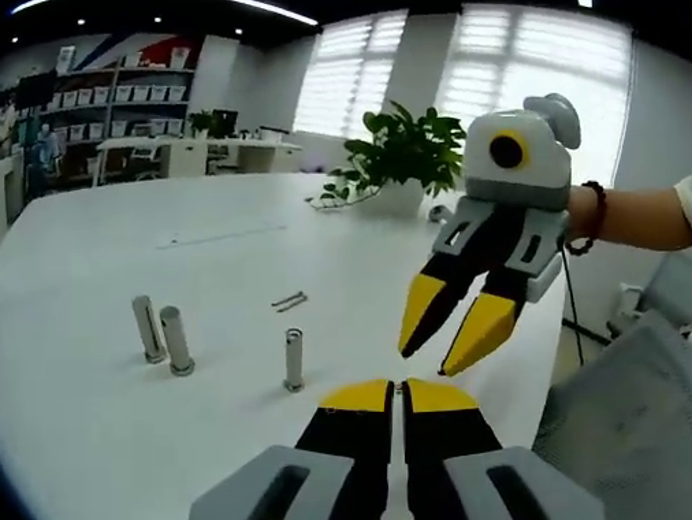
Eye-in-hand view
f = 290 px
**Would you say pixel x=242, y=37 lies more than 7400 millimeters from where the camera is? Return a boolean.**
False

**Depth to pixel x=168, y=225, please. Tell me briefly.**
The camera is separated from pixel x=168, y=225 by 528 millimeters.

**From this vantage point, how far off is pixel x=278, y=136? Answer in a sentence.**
As far as I can tell, pixel x=278, y=136 is 3795 millimeters from the camera.

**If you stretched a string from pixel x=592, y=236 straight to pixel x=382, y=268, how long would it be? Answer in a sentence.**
The segment joining pixel x=592, y=236 and pixel x=382, y=268 has a length of 363 millimeters.

